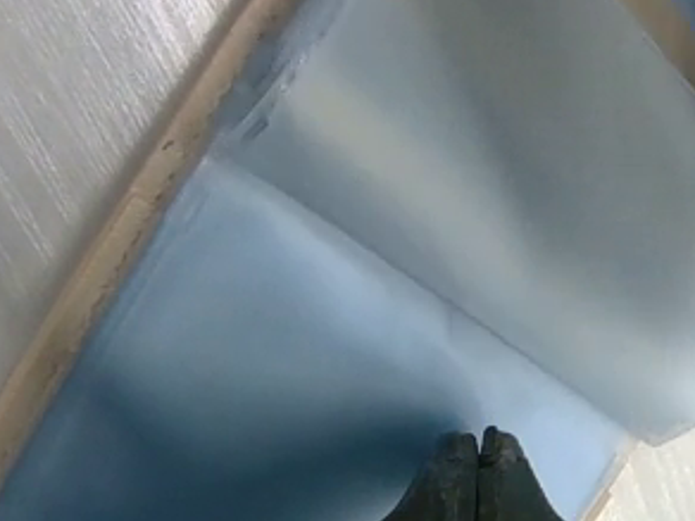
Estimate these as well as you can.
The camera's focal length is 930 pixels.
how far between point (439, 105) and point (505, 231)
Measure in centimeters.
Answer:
Somewhere around 2 cm.
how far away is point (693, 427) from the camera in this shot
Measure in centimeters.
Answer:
Roughly 17 cm.
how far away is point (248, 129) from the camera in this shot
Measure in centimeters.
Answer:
12 cm, roughly.
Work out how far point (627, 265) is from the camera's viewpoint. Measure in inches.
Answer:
It's about 6 in away.
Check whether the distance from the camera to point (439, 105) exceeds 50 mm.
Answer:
Yes
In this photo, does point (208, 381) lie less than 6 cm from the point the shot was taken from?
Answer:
No
